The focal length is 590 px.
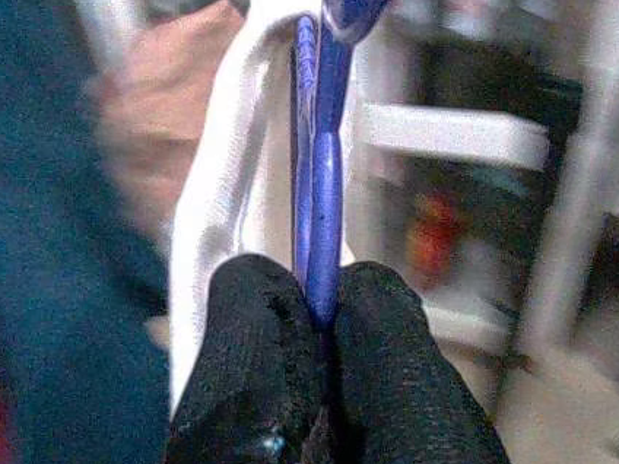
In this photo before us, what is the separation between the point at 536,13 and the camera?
0.718 m

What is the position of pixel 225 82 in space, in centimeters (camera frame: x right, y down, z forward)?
(-2.0, -3.5, 13.5)

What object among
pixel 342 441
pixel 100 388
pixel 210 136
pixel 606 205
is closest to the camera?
pixel 342 441

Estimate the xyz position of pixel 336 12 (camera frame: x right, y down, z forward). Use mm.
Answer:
(3, -27, 73)

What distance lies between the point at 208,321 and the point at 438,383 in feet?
0.095

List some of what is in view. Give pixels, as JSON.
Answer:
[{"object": "blue hanger", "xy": [326, 156]}]

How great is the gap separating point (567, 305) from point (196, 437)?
3.166 ft

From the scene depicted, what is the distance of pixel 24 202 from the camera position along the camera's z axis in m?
0.302

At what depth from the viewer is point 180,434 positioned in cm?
6.2

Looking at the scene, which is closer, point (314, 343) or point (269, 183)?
point (314, 343)

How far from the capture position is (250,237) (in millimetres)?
136

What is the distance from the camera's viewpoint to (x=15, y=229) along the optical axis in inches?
11.75

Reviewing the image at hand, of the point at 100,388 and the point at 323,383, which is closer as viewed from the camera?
the point at 323,383

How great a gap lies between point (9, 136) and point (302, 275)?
0.266 m

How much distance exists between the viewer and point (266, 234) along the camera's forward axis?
13.8 cm

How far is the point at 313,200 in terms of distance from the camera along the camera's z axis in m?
0.091

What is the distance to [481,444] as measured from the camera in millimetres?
62
